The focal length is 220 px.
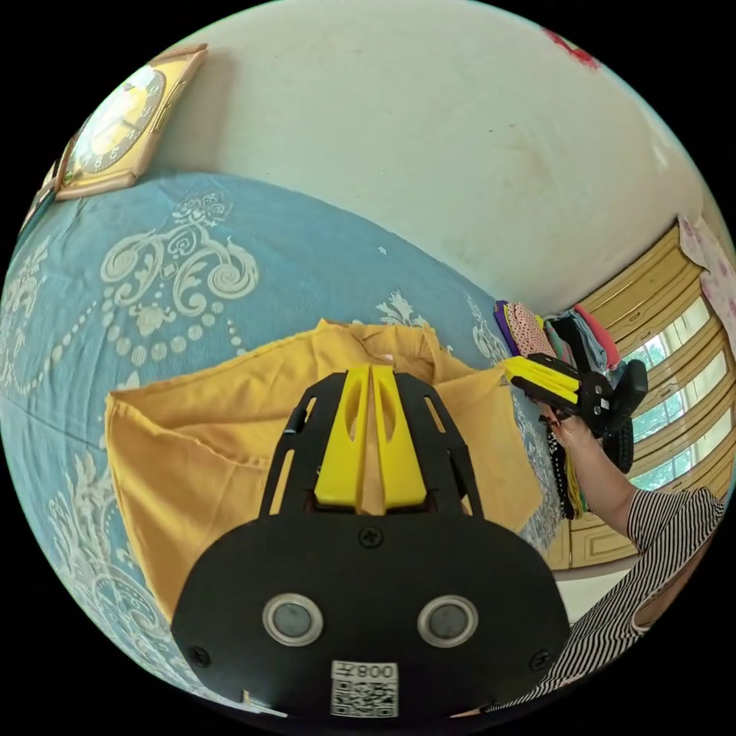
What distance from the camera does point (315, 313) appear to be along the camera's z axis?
0.377 meters

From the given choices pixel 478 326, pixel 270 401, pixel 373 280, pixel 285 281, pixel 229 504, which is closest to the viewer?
pixel 229 504

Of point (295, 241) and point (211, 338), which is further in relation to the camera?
point (295, 241)

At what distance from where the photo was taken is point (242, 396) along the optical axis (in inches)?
9.52

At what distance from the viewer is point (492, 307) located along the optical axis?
107.3 cm

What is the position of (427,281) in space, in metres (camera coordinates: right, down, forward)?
(0.200, -0.325, 0.695)

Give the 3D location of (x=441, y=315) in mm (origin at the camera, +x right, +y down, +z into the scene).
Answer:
(225, -189, 644)

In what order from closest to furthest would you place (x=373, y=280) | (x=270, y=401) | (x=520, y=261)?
1. (x=270, y=401)
2. (x=373, y=280)
3. (x=520, y=261)

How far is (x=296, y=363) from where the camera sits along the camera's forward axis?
0.937ft

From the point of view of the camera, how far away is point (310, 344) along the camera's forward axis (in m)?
0.305

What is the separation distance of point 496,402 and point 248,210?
854 mm

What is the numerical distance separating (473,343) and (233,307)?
2.340ft

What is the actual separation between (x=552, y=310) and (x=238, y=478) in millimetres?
2221

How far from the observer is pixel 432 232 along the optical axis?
769 millimetres

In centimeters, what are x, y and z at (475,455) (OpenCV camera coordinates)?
(24.6, 18.7, 44.6)

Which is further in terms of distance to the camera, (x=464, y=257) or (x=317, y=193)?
(x=464, y=257)

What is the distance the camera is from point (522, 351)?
87.6 cm

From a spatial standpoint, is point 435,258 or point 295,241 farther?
point 435,258

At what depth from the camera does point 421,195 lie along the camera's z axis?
608 millimetres

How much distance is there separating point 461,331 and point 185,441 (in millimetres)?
752

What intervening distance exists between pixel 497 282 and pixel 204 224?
4.542 ft

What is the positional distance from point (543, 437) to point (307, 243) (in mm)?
1189

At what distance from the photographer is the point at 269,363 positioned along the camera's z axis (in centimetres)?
27.4
